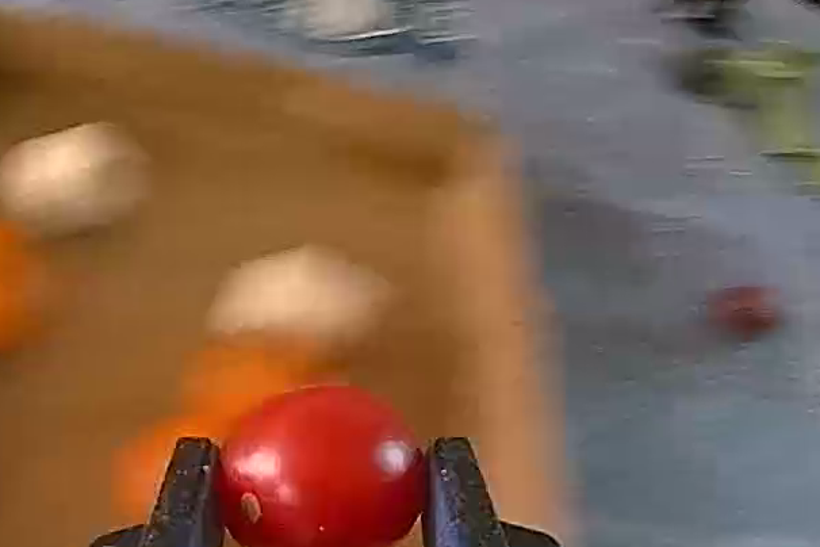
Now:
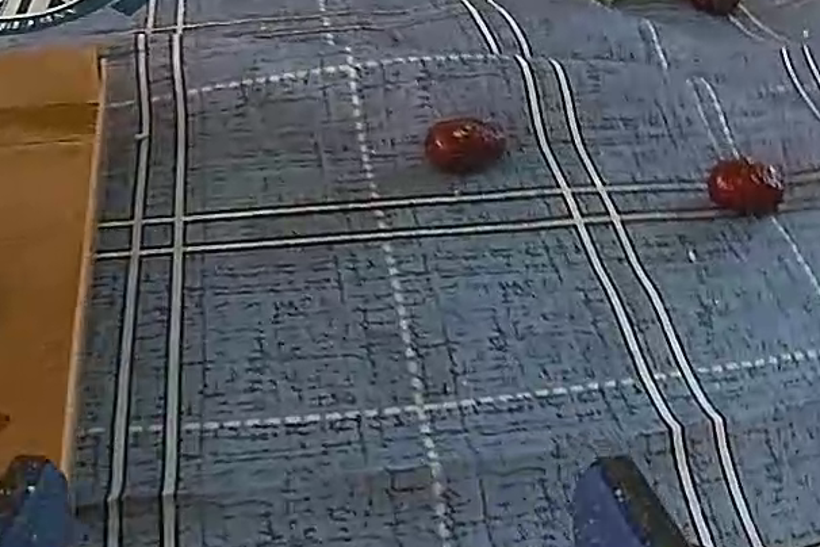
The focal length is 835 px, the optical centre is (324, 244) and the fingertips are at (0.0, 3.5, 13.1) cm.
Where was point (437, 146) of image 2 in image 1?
[717, 303]
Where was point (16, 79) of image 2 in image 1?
[380, 119]
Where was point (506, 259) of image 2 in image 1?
[767, 423]
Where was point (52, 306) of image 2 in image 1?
[419, 369]
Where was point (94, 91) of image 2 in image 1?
[451, 158]
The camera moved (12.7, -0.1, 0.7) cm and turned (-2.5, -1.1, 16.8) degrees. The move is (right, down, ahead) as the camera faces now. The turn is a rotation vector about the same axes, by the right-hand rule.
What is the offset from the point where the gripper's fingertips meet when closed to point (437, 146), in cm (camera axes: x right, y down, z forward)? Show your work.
Same point in image 1: (717, 303)
Lens distortion: too large to triangulate
Estimated depth ≈ 30.0 cm
Right of the camera = (x − centre x) × depth ÷ focal length = (437 − 324) × 30.0 ÷ 835 = 4.1 cm
Down from the camera = (y − centre y) × depth ÷ focal length = (146 − 244) × 30.0 ÷ 835 = -3.5 cm
From the fingertips = (right, down, depth) − fingertips = (4.1, -3.5, 30.0) − (0.0, 3.5, 13.1) = (4.1, -7.0, 16.9) cm
Between the fingers? no
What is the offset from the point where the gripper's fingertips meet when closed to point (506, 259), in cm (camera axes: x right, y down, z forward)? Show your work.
Same point in image 1: (767, 423)
Lens distortion: too large to triangulate
Estimated depth ≈ 27.4 cm
Right of the camera = (x − centre x) × depth ÷ focal length = (506 − 324) × 27.4 ÷ 835 = 6.0 cm
Down from the camera = (y − centre y) × depth ÷ focal length = (259 − 244) × 27.4 ÷ 835 = 0.5 cm
From the fingertips = (right, down, depth) − fingertips = (6.0, 0.5, 27.4) − (0.0, 3.5, 13.1) = (6.0, -3.0, 14.3) cm
Between the fingers? no
